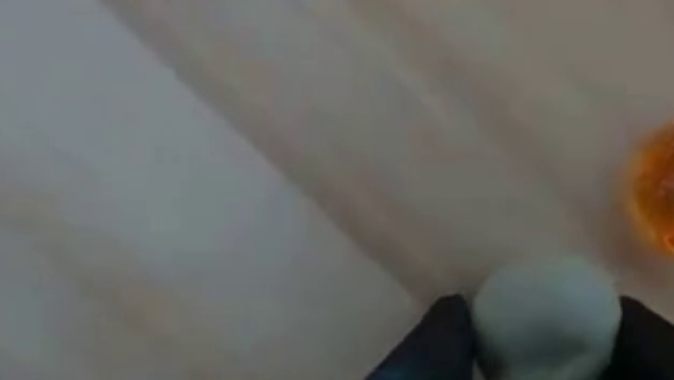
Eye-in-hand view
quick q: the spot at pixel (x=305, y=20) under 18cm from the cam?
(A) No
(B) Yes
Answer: B
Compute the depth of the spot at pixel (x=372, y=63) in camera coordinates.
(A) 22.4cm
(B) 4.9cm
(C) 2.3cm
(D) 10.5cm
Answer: D
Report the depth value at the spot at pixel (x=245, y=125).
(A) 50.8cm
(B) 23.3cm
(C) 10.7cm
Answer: C
